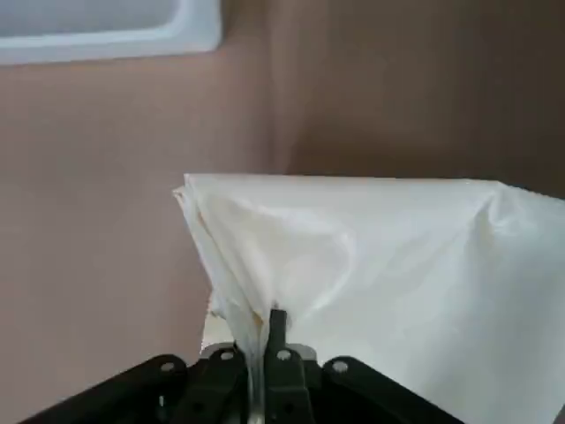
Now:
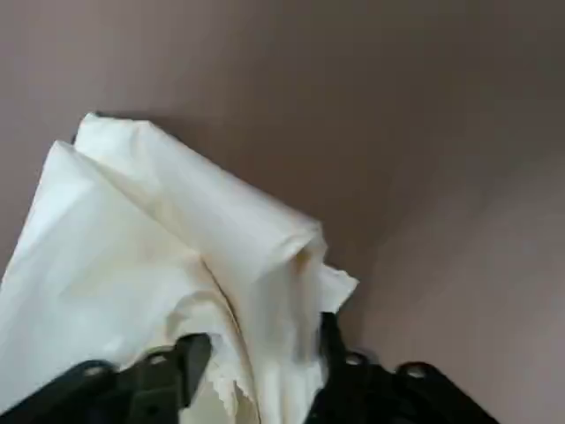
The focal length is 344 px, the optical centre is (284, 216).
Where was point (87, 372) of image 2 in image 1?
on the gripper
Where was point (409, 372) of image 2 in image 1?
on the gripper
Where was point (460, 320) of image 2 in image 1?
out of view
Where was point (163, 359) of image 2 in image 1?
on the gripper
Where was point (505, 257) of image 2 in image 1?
out of view
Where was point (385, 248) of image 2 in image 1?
out of view
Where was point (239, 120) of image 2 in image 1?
[544, 124]
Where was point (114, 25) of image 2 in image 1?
[442, 77]
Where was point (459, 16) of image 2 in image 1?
out of view
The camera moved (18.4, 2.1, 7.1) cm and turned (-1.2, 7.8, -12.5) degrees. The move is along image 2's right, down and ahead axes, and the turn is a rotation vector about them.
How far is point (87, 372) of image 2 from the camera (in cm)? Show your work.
Match in image 1: it moves with the camera, so can't triangulate
Depth by eye ≈ 9.9 cm
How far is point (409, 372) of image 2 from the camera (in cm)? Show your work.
Match in image 1: it moves with the camera, so can't triangulate
Depth by eye ≈ 10.0 cm
